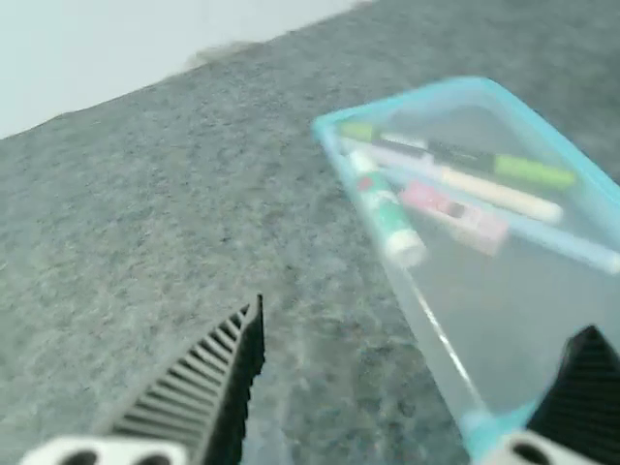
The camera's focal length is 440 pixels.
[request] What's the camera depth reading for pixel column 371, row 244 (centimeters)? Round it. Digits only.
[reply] 24
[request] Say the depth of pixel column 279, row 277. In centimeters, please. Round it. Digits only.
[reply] 24
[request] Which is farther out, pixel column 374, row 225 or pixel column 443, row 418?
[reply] pixel column 374, row 225
